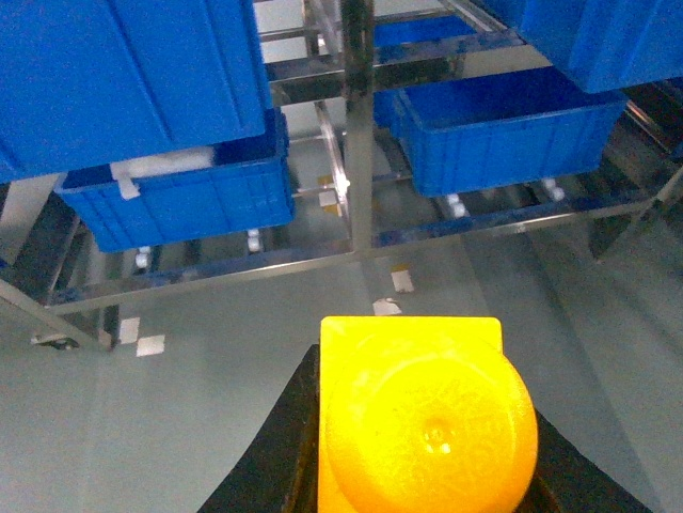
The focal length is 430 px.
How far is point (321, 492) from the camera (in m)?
0.07
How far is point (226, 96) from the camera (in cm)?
37.8
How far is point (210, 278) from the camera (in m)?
0.87
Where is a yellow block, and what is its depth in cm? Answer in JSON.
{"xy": [428, 417], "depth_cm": 6.4}
